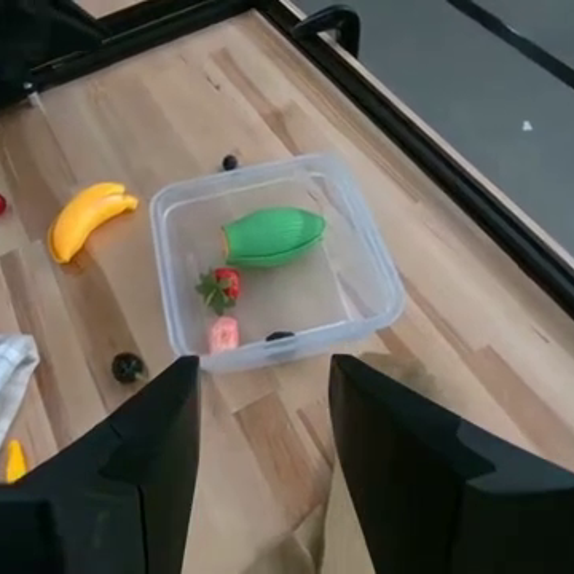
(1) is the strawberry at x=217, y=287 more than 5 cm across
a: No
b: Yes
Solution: a
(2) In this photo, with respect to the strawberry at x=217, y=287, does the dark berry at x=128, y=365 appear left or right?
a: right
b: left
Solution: b
